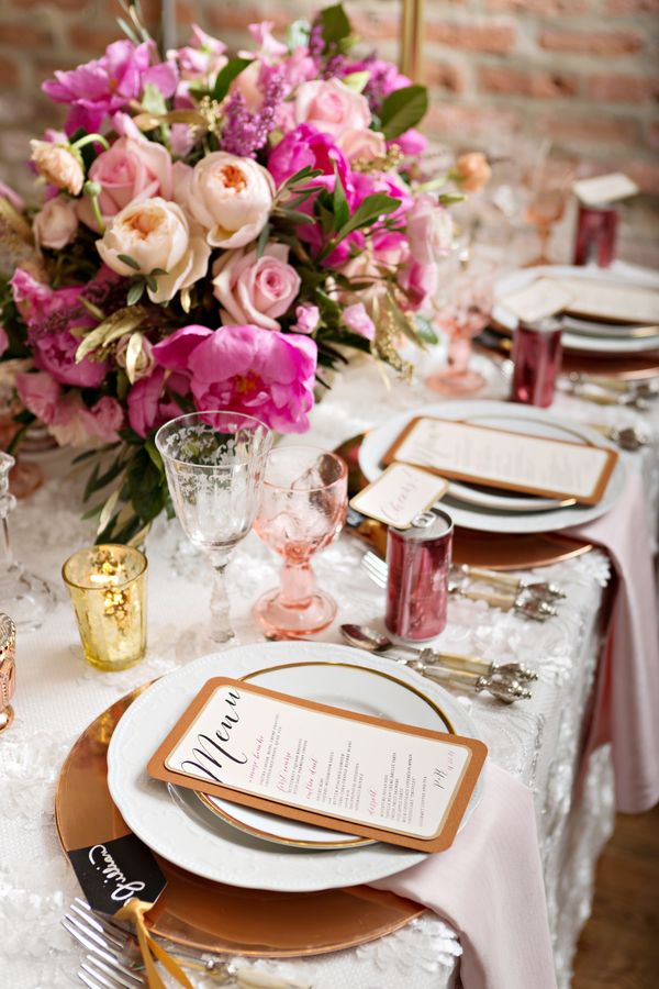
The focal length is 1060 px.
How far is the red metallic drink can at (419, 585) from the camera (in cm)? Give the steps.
Edge pixels: (428, 511), (421, 644)
Actual size across the view: about 12.4 cm
Apparent size = sqrt((428 - 421)^2 + (644 - 511)^2) = 133 px
Distance = focal length * actual size / apparent size = 1060 * 12.4 / 133 = 98.8 cm
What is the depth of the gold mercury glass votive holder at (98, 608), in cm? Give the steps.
Edge pixels: (105, 544), (105, 671)
Actual size across the view: about 11.4 cm
Apparent size = 671 - 544 = 127 px
Distance = focal length * actual size / apparent size = 1060 * 11.4 / 127 = 95.1 cm
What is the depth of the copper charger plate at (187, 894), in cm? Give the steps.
Edge pixels: (94, 720), (375, 941)
Actual size across the view: about 23.7 cm
Apparent size = sqrt((375 - 94)^2 + (941 - 720)^2) = 357 px
Distance = focal length * actual size / apparent size = 1060 * 23.7 / 357 = 70.4 cm
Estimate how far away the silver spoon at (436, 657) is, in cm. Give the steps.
Edge pixels: (340, 631), (535, 680)
Actual size across the view: about 18.3 cm
Apparent size = sqrt((535 - 340)^2 + (680 - 631)^2) = 201 px
Distance = focal length * actual size / apparent size = 1060 * 18.3 / 201 = 96.5 cm
